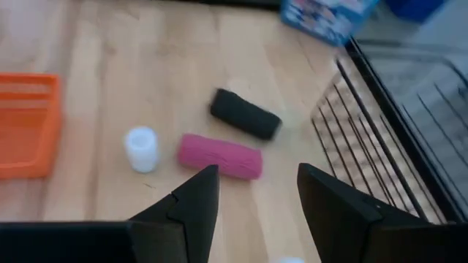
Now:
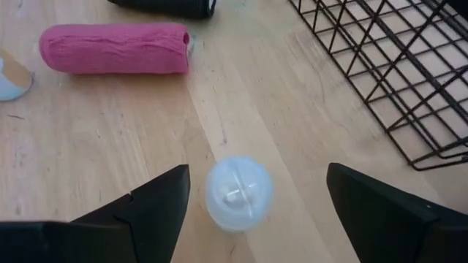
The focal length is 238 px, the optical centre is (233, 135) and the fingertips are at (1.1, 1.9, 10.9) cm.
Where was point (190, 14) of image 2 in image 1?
[260, 137]
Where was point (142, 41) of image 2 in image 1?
[239, 163]
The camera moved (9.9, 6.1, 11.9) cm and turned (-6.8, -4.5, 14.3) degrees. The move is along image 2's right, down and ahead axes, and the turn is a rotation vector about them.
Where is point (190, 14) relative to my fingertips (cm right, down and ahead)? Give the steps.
Same point in image 1: (260, 137)
Lens distortion: small
Without the rotation = (260, 137) rotated by (6.8, 4.5, -14.3) degrees = (275, 100)
Shift in y = 100 - 14 = 86 px
Pixels from centre = 100 - 135 = -35 px
Depth = (focal length * move down - pixels from centre * move ahead) / shift = (238 * 6.1 - (-35) * 11.9) / 86 = (1451.8 - (-416.5)) / 86 = 1868.3 / 86 = 21.7 cm
Right of the camera = (x - centre x) * depth / focal length = (190 - 233) * 21.7 / 238 = -3.9 cm
Down from the camera = (y - centre y) * depth / focal length = (14 - 135) * 21.7 / 238 = -11.0 cm
From the fingertips = (right, down, depth) - fingertips = (-3.9, -11.0, 21.7) - (1.1, 1.9, 10.9) = (-5.0, -12.9, 10.8) cm
Between the fingers? no
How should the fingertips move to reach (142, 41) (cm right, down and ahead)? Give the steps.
Same point in image 1: (239, 163)
Lens distortion: small
Without the rotation = (239, 163) rotated by (6.8, 4.5, -14.3) degrees = (261, 130)
Shift in x = 261 - 142 = 119 px
Pixels from centre = 261 - 233 = 28 px
Depth = (focal length * move right - pixels from centre * move ahead) / shift = (238 * 9.9 - 28 * 11.9) / 119 = (2356.2 - 333.2) / 119 = 2023 / 119 = 17.0 cm
Right of the camera = (x - centre x) * depth / focal length = (142 - 233) * 17.0 / 238 = -6.5 cm
Down from the camera = (y - centre y) * depth / focal length = (41 - 135) * 17.0 / 238 = -6.7 cm
From the fingertips = (right, down, depth) - fingertips = (-6.5, -6.7, 17.0) - (1.1, 1.9, 10.9) = (-7.6, -8.6, 6.1) cm
Between the fingers? no
